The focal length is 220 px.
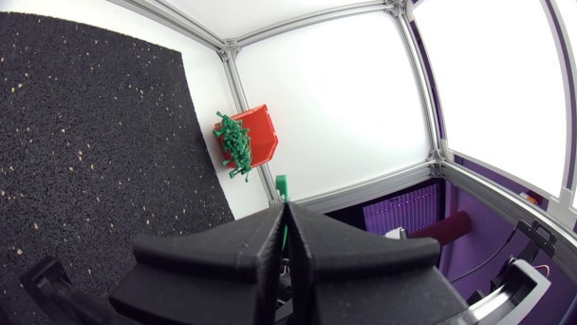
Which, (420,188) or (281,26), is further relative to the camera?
(420,188)

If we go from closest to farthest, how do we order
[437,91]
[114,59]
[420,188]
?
[114,59] < [437,91] < [420,188]

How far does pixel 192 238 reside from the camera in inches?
1.86

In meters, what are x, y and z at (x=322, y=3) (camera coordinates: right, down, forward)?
(0.128, -0.584, 0.630)

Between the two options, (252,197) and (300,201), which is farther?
(300,201)

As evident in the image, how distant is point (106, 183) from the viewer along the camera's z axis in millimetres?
191

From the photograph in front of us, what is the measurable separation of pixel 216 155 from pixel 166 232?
0.926ft

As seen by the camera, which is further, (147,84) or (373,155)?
(373,155)

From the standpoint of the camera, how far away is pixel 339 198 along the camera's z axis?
0.863 metres

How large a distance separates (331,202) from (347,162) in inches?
7.11

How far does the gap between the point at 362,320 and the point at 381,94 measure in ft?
2.881

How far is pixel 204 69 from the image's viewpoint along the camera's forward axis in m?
0.579

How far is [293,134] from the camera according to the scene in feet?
2.772

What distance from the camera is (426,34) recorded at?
1.920ft

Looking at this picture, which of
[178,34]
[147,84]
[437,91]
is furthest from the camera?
[437,91]

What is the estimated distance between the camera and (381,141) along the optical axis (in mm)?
822

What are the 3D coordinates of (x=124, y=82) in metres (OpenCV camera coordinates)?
(-0.252, -0.119, 0.243)

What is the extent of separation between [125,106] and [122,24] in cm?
17.7

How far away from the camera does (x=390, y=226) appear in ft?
8.974

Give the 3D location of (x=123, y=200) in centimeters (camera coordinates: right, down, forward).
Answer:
(-20.9, 5.1, 21.3)

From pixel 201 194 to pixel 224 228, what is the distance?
1.252 ft

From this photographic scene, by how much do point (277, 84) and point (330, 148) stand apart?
0.331 m

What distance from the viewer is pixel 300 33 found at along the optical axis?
2.417ft
